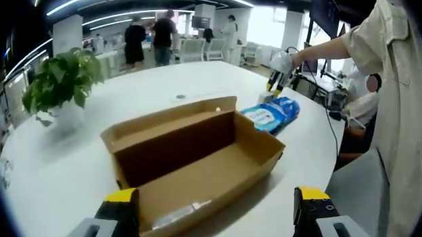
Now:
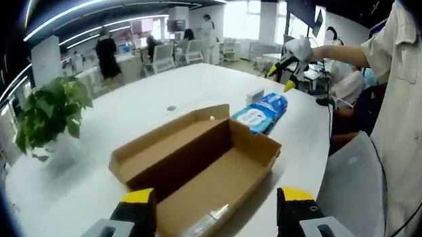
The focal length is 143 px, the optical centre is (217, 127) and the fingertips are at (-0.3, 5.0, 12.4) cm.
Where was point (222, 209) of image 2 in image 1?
[206, 202]
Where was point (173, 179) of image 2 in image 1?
[165, 162]
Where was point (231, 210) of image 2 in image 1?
[214, 205]
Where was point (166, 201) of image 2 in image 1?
[152, 183]
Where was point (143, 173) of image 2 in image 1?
[134, 148]
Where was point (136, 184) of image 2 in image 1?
[124, 157]
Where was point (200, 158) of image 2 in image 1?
[197, 146]
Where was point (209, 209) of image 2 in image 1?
[193, 200]
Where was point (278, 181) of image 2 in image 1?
[277, 185]
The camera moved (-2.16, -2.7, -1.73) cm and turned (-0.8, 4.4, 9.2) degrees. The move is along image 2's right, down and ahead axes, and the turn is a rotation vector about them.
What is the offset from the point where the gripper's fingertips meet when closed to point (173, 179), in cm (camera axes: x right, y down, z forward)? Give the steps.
Same point in image 1: (165, 162)
Lens distortion: small
Corrected for the turn = (165, 162) rotated by (0.8, -4.4, -9.2) degrees = (159, 170)
Parallax in x = 159 - 173 = -14 px
Pixels from centre = 159 - 217 = -58 px
Depth = (focal length * move right - pixels from centre * move ahead) / parallax = (143 * (-2.16) - (-58) * (-1.73)) / (-14) = (-308.88 - 100.34) / (-14) = -409.22 / (-14) = 29.2 cm
Right of the camera ~ -9.7 cm
Down from the camera ~ 11.6 cm
From the fingertips = (right, down, depth) - fingertips = (-9.7, 11.6, 29.2) - (-0.3, 5.0, 12.4) = (-9.4, 6.6, 16.8) cm
Between the fingers? no
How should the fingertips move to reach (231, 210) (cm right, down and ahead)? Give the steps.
Same point in image 1: (214, 205)
Lens distortion: large, but it has little effect on this depth
Corrected for the turn = (214, 205) rotated by (0.8, -4.4, -9.2) degrees = (215, 203)
Parallax in x = 215 - 231 = -16 px
Pixels from centre = 215 - 217 = -2 px
Depth = (focal length * move right - pixels from centre * move ahead) / parallax = (143 * (-2.16) - (-2) * (-1.73)) / (-16) = (-308.88 - 3.46) / (-16) = -312.34 / (-16) = 19.5 cm
Right of the camera ~ 2.3 cm
Down from the camera ~ 13.0 cm
From the fingertips = (right, down, depth) - fingertips = (2.3, 13.0, 19.5) - (-0.3, 5.0, 12.4) = (2.6, 8.0, 7.1) cm
Between the fingers? no
